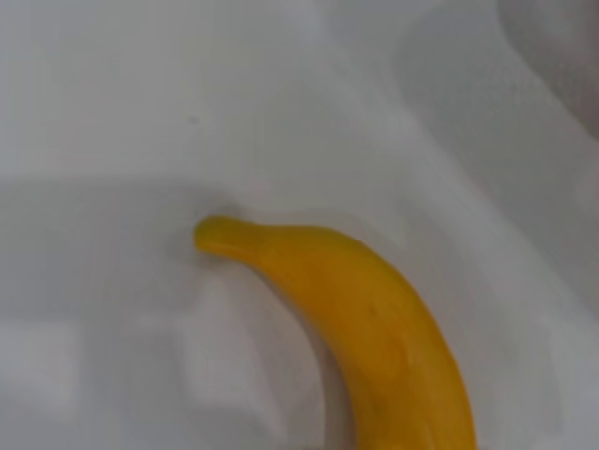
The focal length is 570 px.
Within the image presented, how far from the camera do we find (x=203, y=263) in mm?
202

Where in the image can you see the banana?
(374, 319)

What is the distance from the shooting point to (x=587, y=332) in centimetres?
21.3

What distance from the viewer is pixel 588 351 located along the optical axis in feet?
0.696
